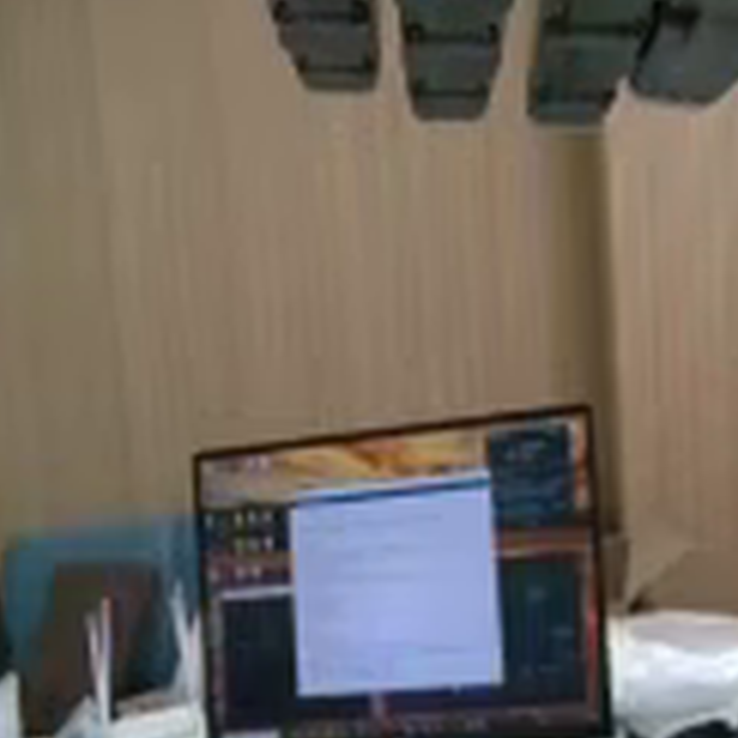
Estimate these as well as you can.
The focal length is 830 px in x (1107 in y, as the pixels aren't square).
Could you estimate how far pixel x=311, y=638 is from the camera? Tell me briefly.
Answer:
The range from the camera to pixel x=311, y=638 is 1.08 m.
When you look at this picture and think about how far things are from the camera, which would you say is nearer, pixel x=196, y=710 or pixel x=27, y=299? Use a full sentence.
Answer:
Looking at pixel x=196, y=710 and pixel x=27, y=299, the camera sits closer to pixel x=196, y=710.
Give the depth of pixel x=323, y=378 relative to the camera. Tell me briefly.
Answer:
Measured from the camera, pixel x=323, y=378 is 2.69 m away.
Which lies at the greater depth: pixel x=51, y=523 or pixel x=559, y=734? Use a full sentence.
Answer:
In terms of distance to the camera, between pixel x=51, y=523 and pixel x=559, y=734 the larger belongs to pixel x=51, y=523.
